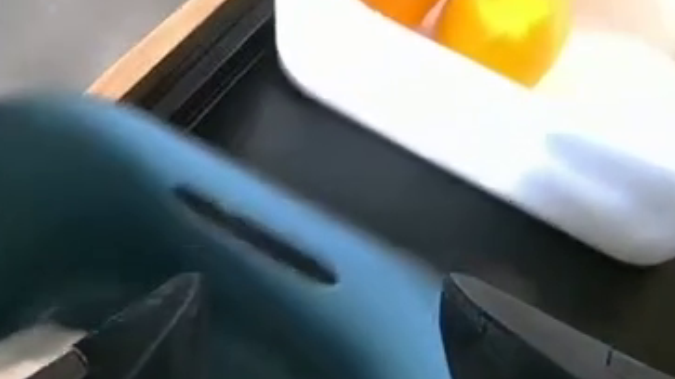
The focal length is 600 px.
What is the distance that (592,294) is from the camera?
0.222 meters

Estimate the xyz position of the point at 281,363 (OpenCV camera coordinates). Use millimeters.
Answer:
(-17, 53, 181)

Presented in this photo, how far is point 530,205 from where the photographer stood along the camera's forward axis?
23.4 centimetres

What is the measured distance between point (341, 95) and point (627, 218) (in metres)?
0.110

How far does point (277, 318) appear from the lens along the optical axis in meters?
0.167

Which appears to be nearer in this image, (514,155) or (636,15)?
(514,155)

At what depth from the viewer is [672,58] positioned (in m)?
0.300

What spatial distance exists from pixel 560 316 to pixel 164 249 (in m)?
0.137

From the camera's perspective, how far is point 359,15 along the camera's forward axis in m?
0.199

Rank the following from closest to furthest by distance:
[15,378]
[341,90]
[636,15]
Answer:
[15,378] → [341,90] → [636,15]

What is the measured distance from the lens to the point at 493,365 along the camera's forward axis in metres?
0.088

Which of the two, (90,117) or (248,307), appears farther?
(248,307)

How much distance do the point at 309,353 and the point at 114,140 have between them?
0.082 metres

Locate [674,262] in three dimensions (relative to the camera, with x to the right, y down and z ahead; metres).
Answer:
(0.124, 0.027, 0.236)

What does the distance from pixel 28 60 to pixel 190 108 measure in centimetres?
125.0

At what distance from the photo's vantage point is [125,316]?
80 millimetres

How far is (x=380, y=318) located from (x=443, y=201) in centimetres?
10.1

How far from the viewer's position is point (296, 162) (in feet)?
0.754

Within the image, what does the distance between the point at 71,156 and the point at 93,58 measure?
1.285 metres

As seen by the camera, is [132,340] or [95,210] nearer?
[132,340]

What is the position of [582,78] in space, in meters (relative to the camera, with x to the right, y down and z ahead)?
(0.110, -0.050, 0.284)

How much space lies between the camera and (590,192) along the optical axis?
21.7cm

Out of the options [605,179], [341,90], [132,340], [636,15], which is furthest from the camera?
[636,15]
